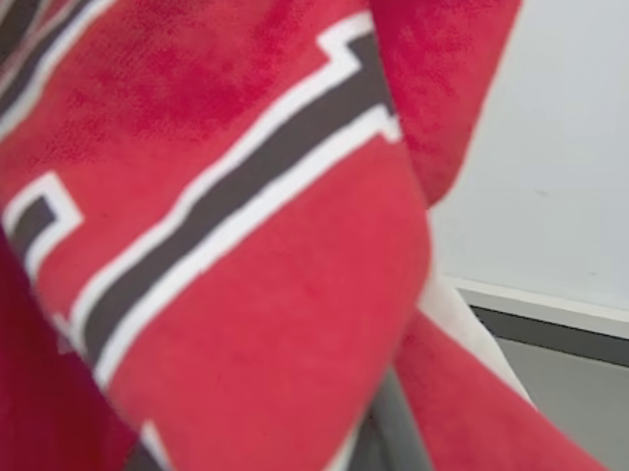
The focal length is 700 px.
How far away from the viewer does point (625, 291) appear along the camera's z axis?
0.706m

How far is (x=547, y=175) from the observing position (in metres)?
0.669

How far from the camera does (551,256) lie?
727 millimetres

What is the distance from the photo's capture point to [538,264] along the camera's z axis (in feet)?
2.432

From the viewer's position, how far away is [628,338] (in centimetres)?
72.5

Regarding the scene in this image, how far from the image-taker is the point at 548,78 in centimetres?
61.1

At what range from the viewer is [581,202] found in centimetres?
67.0
